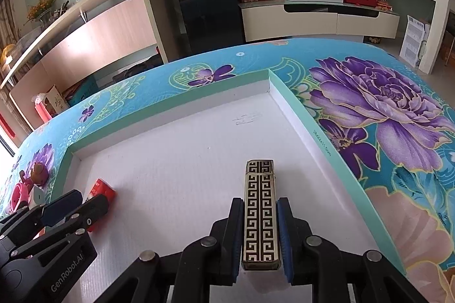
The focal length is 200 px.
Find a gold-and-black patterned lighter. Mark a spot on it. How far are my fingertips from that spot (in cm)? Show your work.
Where the fingertips would meet: pixel (259, 207), depth ≈ 12.9 cm
Gold-and-black patterned lighter: pixel (261, 254), depth ≈ 8.8 cm
Forward = object depth - fingertip depth = 8.8 - 12.9 = -4.1 cm
Right of the fingertips ≈ 0.1 cm
Down from the fingertips ≈ 1.3 cm
Distance = √(forward² + right² + down²) = √((-4.1)² + 0.1² + 1.3²) = 4.3 cm
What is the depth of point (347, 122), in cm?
19.1
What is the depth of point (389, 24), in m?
1.110
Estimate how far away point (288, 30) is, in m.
1.103
